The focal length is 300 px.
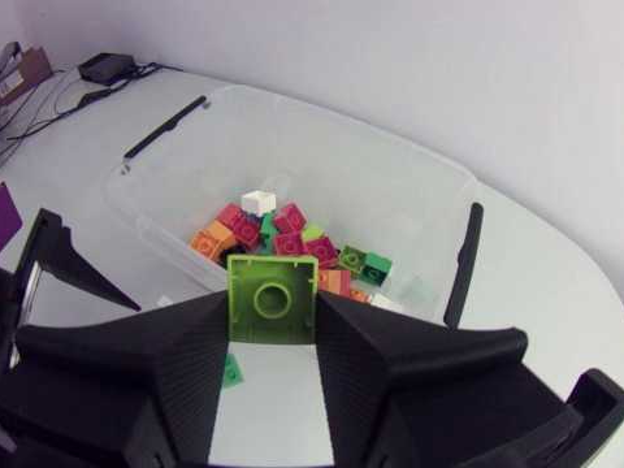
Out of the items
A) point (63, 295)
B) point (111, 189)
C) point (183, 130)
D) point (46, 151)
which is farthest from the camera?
point (46, 151)

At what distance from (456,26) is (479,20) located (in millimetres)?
39

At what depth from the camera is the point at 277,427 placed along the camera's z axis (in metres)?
0.262

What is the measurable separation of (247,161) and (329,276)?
0.170 metres

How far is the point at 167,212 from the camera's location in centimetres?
27.8

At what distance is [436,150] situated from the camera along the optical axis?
0.508m

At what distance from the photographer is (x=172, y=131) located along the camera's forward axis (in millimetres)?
243

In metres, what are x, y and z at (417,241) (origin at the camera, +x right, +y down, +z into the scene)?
(0.112, 0.008, 0.299)

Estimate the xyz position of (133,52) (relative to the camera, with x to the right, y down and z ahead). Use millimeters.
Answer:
(-566, -593, 698)

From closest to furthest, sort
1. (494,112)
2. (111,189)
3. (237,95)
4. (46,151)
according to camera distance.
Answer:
(111,189)
(237,95)
(494,112)
(46,151)

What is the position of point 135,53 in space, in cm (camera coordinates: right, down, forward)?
(-55.5, -58.6, 70.1)

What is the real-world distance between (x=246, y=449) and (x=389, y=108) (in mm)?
560

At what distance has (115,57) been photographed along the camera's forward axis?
0.651 m

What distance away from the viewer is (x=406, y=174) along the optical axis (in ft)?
0.846

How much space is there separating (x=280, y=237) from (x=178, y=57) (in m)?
0.662

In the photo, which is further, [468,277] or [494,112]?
[494,112]

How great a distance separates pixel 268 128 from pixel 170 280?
224mm

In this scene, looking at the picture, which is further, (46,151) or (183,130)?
(46,151)

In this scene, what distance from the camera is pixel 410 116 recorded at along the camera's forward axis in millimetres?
487

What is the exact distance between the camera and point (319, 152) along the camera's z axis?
291mm

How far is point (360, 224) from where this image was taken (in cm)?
33.0

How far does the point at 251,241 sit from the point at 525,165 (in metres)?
0.481
